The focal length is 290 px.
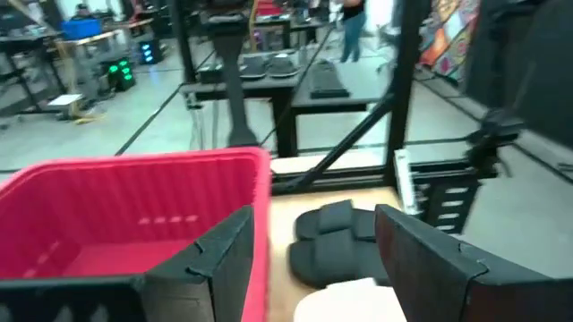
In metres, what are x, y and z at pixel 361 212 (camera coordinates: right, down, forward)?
(0.155, 0.103, 0.621)

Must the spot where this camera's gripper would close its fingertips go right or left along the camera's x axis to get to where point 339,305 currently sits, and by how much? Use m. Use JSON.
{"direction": "right", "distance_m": 0.065}

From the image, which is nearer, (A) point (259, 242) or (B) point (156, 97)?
(A) point (259, 242)

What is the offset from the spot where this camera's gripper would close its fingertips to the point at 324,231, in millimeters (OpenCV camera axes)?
(61, 115, 471)

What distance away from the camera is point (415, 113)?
3647 millimetres

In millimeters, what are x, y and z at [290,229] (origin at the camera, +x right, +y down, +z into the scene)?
(4, 145, 647)

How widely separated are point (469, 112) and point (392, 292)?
3.835 m

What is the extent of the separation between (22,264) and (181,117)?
3.251 meters

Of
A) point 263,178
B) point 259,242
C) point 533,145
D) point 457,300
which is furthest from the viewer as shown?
point 533,145

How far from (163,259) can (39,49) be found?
4539 millimetres

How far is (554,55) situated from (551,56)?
24 millimetres

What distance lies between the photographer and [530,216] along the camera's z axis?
1964 millimetres

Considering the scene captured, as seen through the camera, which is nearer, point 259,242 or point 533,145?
point 259,242

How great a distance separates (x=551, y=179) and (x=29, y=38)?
5.587 meters

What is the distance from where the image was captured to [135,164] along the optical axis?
0.511 meters

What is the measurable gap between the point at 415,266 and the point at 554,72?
3712 mm

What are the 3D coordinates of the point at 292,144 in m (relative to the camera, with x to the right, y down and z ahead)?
(0.015, -0.087, 1.268)

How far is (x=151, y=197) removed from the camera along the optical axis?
0.544 metres

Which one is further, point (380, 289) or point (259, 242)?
point (380, 289)

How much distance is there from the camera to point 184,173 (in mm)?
524

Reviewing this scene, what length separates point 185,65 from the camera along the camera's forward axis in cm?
112.7

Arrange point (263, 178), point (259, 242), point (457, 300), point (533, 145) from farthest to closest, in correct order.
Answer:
point (533, 145)
point (263, 178)
point (259, 242)
point (457, 300)

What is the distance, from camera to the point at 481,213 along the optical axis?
202.1 cm

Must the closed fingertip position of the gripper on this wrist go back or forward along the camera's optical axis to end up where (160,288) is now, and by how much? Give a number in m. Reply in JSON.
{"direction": "back", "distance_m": 0.068}

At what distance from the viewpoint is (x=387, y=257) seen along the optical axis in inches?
3.76

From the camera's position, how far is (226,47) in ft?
1.928

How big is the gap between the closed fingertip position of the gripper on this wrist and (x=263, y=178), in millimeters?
339
